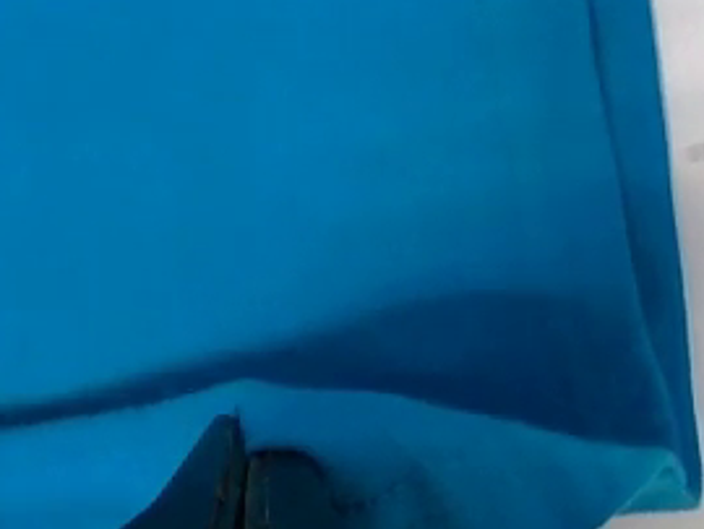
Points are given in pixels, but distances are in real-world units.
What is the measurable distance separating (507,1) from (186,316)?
91mm

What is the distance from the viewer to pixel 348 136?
0.652 feet

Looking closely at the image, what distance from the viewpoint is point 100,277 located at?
217 millimetres

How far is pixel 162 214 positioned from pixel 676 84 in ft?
0.334

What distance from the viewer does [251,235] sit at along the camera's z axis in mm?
209

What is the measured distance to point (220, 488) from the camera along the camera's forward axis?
108 millimetres

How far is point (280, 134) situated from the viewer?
201mm

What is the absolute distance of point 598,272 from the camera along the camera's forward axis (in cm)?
19.8

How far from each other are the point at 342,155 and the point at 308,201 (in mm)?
12

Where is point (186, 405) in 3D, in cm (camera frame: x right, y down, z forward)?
(-3.7, 3.1, 22.2)

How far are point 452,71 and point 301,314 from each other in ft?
0.190

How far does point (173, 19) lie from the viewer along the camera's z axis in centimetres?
19.7

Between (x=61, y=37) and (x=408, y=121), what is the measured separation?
71 millimetres

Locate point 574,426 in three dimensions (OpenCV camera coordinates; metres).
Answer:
(0.044, 0.033, 0.205)

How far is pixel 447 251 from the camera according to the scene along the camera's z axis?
203 mm

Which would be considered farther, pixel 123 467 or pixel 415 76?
pixel 123 467

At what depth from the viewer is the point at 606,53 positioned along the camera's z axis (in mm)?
186

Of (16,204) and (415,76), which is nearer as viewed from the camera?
(415,76)

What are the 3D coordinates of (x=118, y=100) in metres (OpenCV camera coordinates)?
(-0.047, -0.033, 0.204)

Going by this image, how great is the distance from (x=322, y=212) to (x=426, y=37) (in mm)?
39
